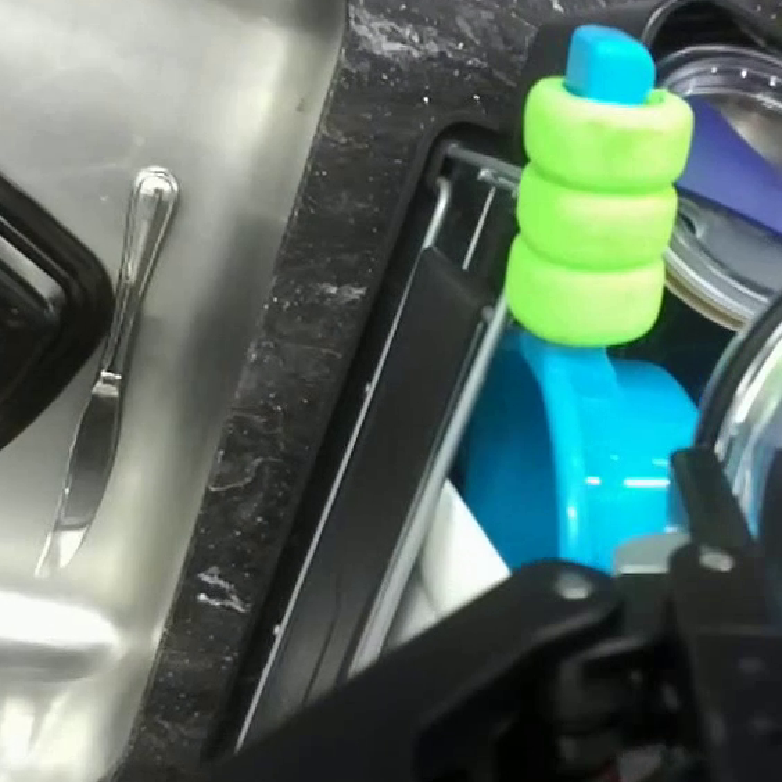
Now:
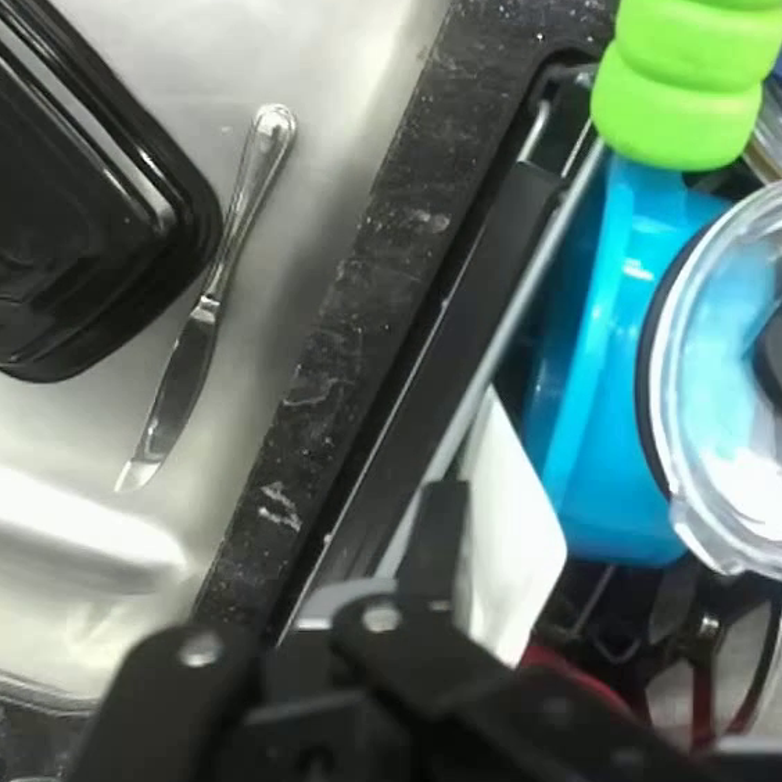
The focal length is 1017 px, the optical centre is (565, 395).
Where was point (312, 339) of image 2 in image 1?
[231, 422]
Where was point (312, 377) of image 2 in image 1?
[236, 461]
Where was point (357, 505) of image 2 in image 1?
[307, 594]
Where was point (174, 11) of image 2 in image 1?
[33, 86]
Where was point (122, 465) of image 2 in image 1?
[40, 546]
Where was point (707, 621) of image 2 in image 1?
hidden
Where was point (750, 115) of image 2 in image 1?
[664, 242]
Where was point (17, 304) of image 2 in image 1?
out of view
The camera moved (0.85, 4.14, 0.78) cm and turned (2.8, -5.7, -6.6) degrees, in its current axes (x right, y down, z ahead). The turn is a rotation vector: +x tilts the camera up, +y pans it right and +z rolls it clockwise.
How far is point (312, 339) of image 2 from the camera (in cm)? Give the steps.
Same point in image 1: (231, 422)
Lens distortion: small
Corrected for the turn = (231, 422) rotated by (-2.8, 5.7, 6.6) degrees = (336, 438)
Shift in y = 438 - 339 = 99 px
Pixels from centre = 438 - 395 = 43 px
Depth = (focal length · move down - pixels from centre · move ahead) / shift = (1017 · 4.14 - 43 · 0.78) / 99 = (4210.38 - 33.54) / 99 = 4176.84 / 99 = 42.2 cm
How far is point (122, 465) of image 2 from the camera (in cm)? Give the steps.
Same point in image 1: (40, 546)
Lens distortion: small
Corrected for the turn = (40, 546) rotated by (-2.8, 5.7, 6.6) degrees = (143, 536)
Shift in y = 536 - 465 = 71 px
Pixels from centre = 536 - 395 = 141 px
Depth = (focal length · move down - pixels from centre · move ahead) / shift = (1017 · 4.14 - 141 · 0.78) / 71 = (4210.38 - 109.98) / 71 = 4100.4 / 71 = 57.8 cm
